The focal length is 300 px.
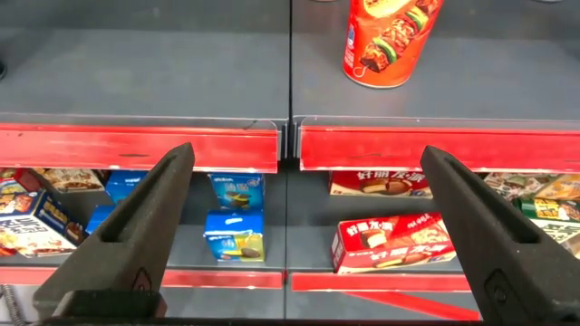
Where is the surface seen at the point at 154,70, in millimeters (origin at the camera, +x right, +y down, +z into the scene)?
(-133, -91, 291)

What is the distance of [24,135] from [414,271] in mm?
604

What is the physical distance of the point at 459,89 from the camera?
10.67 inches

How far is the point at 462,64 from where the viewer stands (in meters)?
0.29

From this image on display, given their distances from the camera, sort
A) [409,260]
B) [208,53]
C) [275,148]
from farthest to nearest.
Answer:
1. [409,260]
2. [208,53]
3. [275,148]

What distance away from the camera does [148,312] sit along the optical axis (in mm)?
62

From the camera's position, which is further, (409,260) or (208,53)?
(409,260)

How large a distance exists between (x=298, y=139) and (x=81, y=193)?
60.2 centimetres

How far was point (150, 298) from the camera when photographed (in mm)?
64

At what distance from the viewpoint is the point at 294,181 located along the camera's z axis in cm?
68.2

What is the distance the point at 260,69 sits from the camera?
290 mm

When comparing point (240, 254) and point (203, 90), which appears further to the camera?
point (240, 254)

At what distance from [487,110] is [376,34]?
0.12 meters

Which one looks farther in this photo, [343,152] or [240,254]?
[240,254]

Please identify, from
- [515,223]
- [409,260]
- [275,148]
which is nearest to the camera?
[515,223]

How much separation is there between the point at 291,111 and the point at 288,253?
0.40 meters

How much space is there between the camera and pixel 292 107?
10.13 inches

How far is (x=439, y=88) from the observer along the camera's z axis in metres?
0.27

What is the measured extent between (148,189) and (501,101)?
11.56 inches

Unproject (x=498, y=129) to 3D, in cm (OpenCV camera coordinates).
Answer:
(17.8, -2.7, 25.0)

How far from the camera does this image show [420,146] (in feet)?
0.82

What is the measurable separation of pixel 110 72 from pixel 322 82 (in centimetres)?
20.8

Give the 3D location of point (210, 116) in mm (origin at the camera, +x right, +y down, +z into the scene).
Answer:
(-67, -39, 252)
